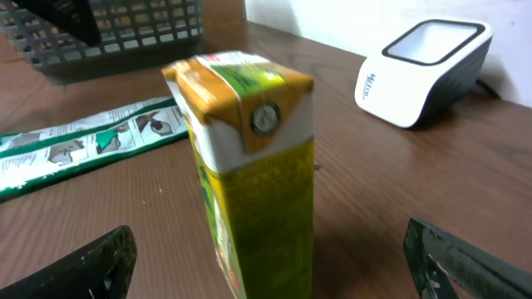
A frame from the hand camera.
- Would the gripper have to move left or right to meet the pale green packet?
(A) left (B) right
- A
